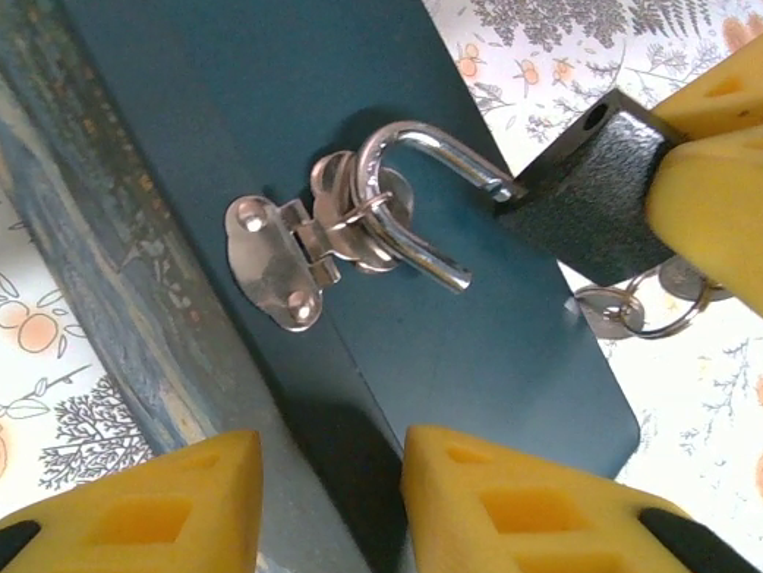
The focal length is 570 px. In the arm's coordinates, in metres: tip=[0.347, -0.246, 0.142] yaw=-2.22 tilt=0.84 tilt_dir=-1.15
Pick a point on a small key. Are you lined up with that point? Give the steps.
Small key: pixel (611, 314)
Where the gripper would land if lowered straight down: (338, 453)
Gap right in the image: about 0.071 m
Gap up in the image: about 0.026 m
Image right, in the arm's axes = (cos(yaw), sin(yaw)) = (cos(-2.22), sin(-2.22)) = (-0.605, -0.797)
Image up, in the arm's axes = (-sin(yaw), cos(yaw)) = (0.797, -0.605)
Move = gap right * image right + gap up * image up = 0.071 * (-0.605, -0.797) + 0.026 * (0.797, -0.605) = (-0.022, -0.072) m
New position = tip + move = (0.347, -0.246) + (-0.022, -0.072) = (0.325, -0.318) m
Length of the move = sqrt((-0.022)^2 + (-0.072)^2) = 0.075 m
Lined up (within 0.02 m)? 0.075 >= 0.02, so no
